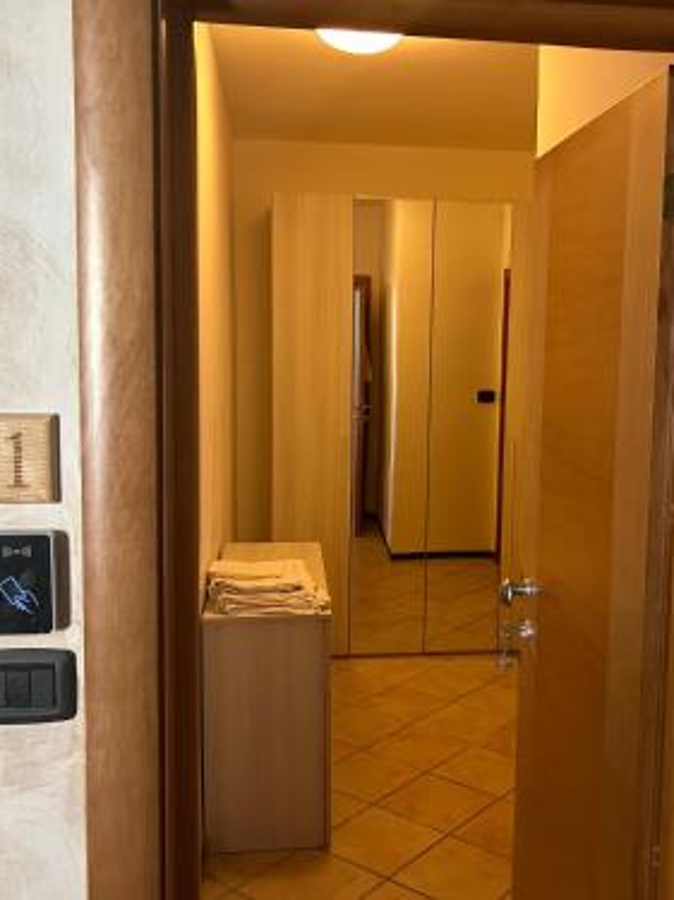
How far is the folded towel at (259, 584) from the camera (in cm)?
271.5
